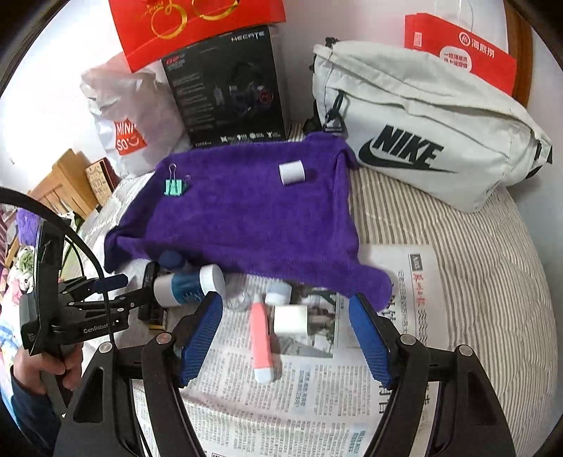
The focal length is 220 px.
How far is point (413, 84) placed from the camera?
20.3 centimetres

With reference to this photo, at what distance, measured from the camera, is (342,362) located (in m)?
0.17

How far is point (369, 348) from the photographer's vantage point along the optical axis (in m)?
0.08

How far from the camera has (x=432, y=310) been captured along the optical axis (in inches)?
6.75

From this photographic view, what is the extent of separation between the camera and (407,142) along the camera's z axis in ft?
0.73

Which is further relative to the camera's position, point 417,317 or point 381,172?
point 381,172

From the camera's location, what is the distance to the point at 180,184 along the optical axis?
1.065ft

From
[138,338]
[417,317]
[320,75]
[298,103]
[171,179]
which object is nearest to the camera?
[417,317]

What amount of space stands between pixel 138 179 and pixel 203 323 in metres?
0.49

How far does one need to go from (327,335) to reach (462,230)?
234 mm

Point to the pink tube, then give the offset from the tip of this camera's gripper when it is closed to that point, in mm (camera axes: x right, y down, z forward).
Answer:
(262, 341), offset (-22, 56, 49)

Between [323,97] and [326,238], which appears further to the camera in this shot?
[323,97]

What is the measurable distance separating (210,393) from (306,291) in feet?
0.47

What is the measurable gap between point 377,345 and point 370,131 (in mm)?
266

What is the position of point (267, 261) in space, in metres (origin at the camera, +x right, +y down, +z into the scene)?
(-0.017, 0.021, 0.201)

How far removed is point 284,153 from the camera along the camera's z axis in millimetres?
323

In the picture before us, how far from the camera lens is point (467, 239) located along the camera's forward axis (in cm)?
21.5

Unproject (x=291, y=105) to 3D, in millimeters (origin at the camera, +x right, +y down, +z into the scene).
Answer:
(13, -295, 410)

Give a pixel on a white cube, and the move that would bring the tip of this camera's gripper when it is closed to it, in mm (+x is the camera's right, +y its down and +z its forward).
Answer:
[290,319], offset (3, 31, 44)
